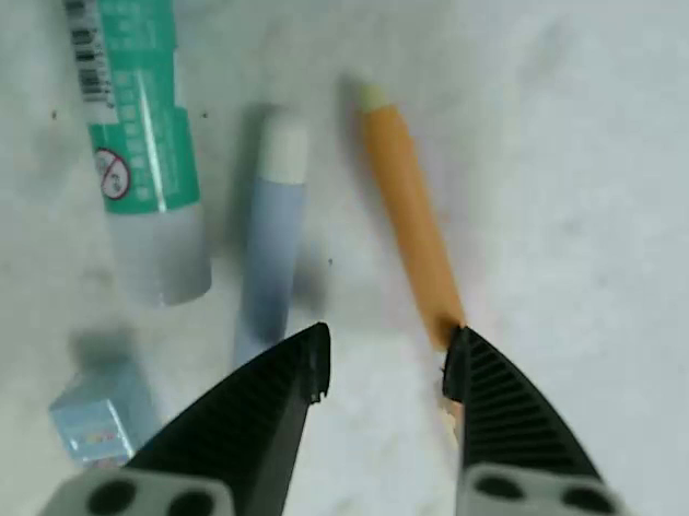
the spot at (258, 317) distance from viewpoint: 0.145m
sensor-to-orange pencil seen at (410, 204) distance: 0.137m
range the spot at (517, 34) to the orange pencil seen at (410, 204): 0.051m
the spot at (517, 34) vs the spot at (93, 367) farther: the spot at (93, 367)
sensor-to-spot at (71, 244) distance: 0.135m
